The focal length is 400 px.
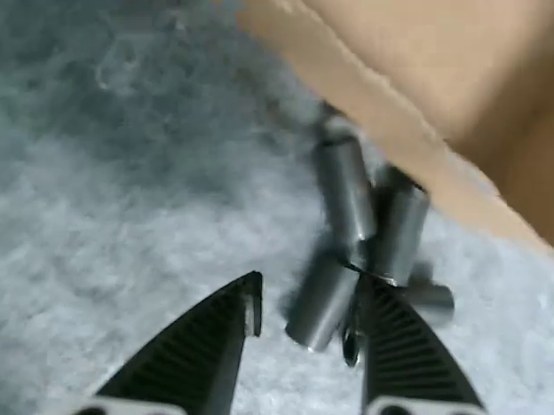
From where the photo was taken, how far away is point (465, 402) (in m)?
0.076

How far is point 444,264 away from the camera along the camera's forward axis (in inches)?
6.81

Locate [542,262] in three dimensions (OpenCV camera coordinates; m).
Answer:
(0.125, 0.026, 0.185)

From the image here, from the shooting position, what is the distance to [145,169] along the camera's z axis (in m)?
0.139

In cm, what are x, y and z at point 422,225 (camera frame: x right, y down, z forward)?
(5.6, 0.7, 15.3)

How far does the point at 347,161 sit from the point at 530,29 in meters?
0.099

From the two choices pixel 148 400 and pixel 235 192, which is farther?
pixel 235 192

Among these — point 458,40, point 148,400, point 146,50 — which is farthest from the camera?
point 458,40

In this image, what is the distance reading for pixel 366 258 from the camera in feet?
0.508

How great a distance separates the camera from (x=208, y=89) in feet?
0.456

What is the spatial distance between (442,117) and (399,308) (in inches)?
3.44

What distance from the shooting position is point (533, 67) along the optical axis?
0.164 m

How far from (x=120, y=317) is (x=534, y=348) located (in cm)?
19.2

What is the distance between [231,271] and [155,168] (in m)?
0.047

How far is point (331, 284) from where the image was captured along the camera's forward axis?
0.147m

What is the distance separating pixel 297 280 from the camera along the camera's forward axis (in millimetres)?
159

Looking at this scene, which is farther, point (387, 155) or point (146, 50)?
point (387, 155)
